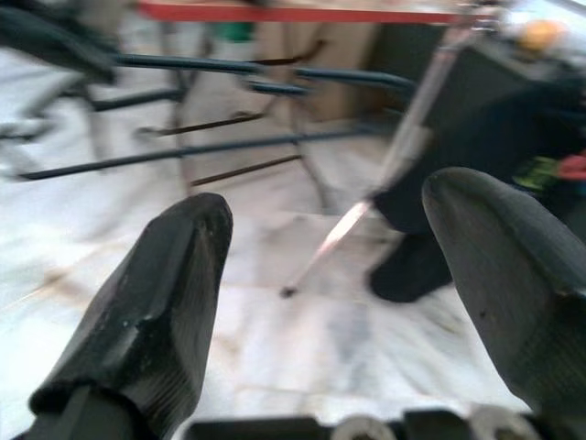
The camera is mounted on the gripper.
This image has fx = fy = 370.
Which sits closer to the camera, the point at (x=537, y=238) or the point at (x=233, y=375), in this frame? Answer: The point at (x=537, y=238).
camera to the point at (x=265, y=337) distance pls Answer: 93.5 centimetres.
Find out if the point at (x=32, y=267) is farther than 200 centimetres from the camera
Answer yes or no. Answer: No.
